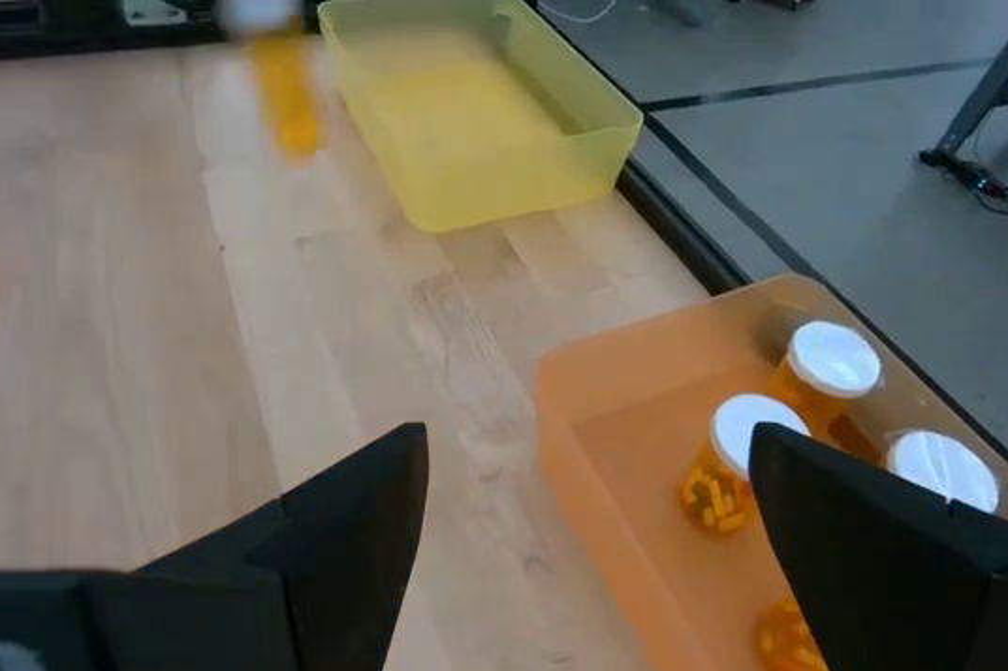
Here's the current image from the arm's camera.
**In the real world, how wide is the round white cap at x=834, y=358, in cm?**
It's about 4.4 cm across.

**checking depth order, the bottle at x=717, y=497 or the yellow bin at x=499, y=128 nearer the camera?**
The bottle is closer to the camera.

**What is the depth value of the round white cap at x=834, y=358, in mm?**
It's roughly 305 mm from the lens.

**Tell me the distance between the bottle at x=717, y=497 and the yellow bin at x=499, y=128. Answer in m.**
0.366 m or so.

